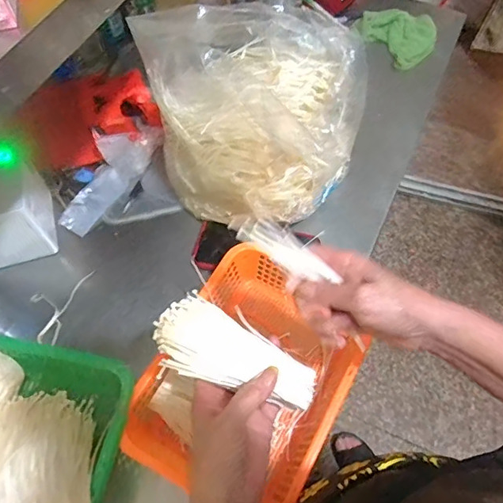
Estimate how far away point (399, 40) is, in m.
0.870
